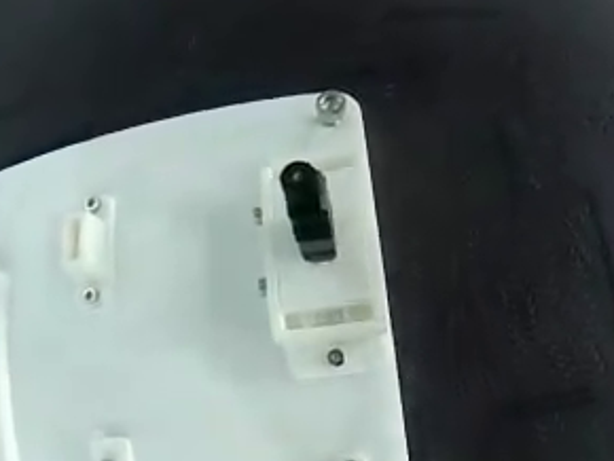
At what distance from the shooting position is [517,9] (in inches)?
6.75

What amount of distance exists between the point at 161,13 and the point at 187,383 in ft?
0.539

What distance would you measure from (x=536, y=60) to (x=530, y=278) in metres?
0.096

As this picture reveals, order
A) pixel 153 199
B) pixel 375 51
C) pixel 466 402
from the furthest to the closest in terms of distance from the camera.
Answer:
pixel 375 51 > pixel 153 199 > pixel 466 402

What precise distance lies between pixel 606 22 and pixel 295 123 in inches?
6.38

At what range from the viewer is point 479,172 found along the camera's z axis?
14.8cm

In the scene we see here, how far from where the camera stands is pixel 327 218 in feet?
0.309

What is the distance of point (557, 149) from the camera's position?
0.486 ft

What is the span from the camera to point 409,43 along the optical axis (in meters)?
0.167

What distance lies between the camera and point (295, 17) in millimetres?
177

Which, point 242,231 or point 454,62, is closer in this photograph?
point 242,231

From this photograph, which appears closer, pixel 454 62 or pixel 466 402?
pixel 466 402

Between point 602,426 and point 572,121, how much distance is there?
117 mm

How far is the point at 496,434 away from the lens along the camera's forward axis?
0.121m

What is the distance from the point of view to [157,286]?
0.451ft

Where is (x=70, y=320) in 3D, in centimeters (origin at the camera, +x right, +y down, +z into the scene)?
(-8.3, 2.6, 13.8)

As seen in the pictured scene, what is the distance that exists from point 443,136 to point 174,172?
0.307 feet

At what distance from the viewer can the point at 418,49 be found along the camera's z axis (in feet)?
0.545

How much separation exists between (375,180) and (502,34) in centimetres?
9.2

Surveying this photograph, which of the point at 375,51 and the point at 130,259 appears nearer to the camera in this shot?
the point at 130,259

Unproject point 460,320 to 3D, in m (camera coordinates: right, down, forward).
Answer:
(0.048, 0.028, 0.133)

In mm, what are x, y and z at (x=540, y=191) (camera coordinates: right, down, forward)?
(81, -17, 144)

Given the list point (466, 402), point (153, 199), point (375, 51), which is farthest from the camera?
point (375, 51)
